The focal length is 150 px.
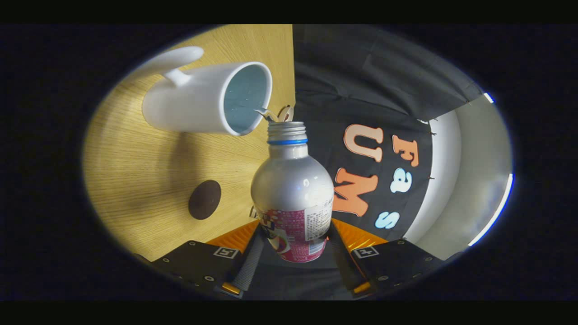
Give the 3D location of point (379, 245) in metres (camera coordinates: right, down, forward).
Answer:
(0.057, 0.062, 0.069)

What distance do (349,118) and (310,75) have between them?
0.377 m

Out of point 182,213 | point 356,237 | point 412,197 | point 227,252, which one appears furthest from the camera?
point 412,197

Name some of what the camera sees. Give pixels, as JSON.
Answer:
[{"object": "cup", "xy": [198, 101]}]

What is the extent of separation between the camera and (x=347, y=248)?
0.263ft

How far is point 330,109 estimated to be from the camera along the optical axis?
30.75 inches

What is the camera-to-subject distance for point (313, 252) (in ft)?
0.389

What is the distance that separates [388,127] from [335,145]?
39.9 centimetres

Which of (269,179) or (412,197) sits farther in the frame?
(412,197)

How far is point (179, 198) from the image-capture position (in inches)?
6.93

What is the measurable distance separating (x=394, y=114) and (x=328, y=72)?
1.746ft

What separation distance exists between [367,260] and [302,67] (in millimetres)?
936

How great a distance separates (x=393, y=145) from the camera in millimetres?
737

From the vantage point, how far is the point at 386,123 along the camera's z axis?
2.462 feet

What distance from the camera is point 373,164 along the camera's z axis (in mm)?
749

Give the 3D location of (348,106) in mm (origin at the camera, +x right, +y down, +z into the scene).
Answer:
(335, -404, 765)

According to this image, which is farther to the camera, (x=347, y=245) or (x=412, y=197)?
(x=412, y=197)

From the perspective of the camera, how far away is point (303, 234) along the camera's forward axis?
0.339ft
